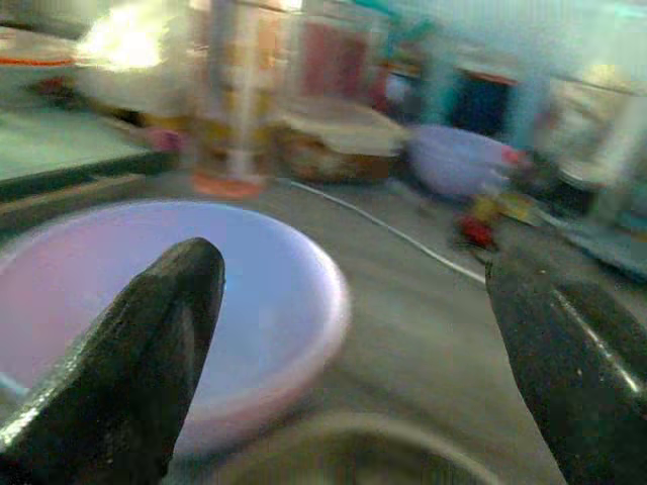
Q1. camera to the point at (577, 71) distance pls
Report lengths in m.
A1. 0.448

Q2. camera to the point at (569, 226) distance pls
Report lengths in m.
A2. 0.409

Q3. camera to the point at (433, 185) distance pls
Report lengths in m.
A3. 0.434

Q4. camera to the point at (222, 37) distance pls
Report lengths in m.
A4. 0.308

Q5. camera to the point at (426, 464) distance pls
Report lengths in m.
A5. 0.144

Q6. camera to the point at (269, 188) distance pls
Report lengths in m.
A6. 0.372

